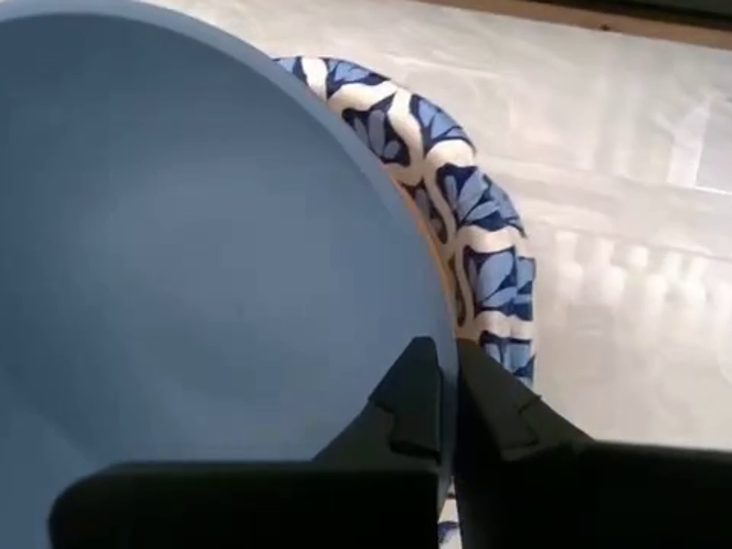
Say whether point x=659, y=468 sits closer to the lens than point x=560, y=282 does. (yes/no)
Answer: yes
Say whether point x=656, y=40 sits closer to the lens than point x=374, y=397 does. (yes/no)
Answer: no
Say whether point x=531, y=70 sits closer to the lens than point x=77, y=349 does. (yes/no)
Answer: no
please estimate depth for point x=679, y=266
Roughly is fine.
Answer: about 201 millimetres
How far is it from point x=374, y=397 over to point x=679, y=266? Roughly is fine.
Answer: about 182 millimetres
